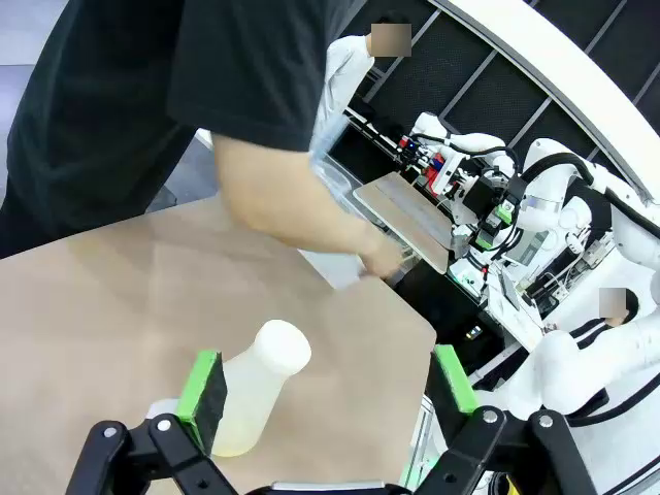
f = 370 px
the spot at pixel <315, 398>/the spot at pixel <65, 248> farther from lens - the spot at pixel <315, 398>
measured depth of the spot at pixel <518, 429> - 0.095 metres
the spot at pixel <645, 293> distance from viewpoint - 2.689 metres
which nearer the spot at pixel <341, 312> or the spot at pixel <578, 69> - the spot at pixel <341, 312>
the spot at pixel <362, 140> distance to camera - 4.613 metres
